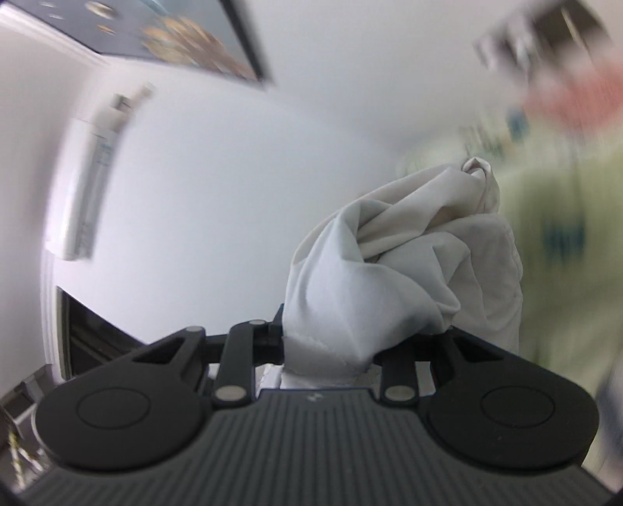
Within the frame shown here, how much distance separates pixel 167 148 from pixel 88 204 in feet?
2.036

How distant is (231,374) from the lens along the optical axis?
0.063m

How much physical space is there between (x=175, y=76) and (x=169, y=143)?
1.289 ft

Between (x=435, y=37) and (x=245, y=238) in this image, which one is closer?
(x=435, y=37)

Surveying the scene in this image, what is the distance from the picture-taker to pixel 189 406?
0.049 meters

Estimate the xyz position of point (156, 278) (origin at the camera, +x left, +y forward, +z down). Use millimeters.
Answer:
(899, 1446, 209)

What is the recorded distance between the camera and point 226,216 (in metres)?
1.391

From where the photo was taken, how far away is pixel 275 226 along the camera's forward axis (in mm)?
1390

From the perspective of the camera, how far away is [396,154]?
1328mm

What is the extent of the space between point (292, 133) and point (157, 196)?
797 millimetres

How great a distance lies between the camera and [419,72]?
1.832 feet

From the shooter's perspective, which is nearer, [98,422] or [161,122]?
[98,422]

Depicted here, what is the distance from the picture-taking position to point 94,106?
128.2 cm

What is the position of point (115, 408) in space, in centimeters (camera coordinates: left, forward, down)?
(4.3, 4.3, 3.6)

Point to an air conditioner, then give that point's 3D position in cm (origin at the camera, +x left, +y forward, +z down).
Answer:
[90, 186], at (131.1, 127.7, -31.5)

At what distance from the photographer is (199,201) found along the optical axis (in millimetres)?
1385

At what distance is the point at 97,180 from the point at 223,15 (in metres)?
1.348

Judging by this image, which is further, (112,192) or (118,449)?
(112,192)
